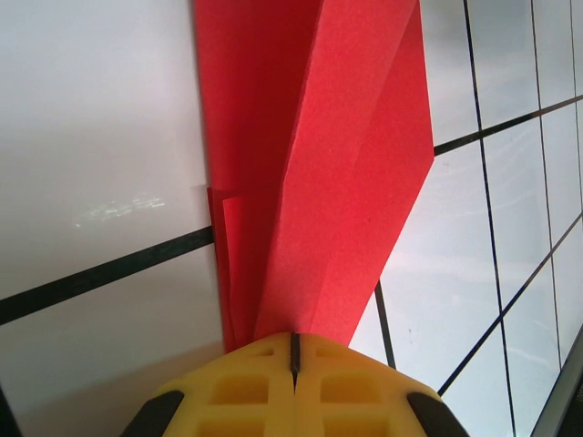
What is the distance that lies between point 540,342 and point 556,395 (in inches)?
2.45

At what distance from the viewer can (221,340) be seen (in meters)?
0.085

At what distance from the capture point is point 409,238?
0.137m

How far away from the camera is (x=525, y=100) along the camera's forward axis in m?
0.220

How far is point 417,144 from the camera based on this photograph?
0.450 ft

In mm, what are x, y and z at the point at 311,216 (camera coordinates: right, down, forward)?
(5, -1, 93)

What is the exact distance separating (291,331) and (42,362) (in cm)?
5.3

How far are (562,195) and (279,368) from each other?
30.0 centimetres

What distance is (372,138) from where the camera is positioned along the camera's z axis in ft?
0.384

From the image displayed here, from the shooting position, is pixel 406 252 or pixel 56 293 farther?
pixel 406 252

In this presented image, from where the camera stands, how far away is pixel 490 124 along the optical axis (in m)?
0.185

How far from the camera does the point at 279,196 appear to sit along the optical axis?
0.086 meters

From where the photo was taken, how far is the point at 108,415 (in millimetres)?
69

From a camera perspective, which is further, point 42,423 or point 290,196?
point 290,196

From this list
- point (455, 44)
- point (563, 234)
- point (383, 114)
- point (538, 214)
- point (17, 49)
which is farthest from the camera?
point (563, 234)

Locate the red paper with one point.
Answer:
(328, 155)

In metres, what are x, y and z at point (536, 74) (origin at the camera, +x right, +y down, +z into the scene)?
(0.160, -0.095, 0.232)
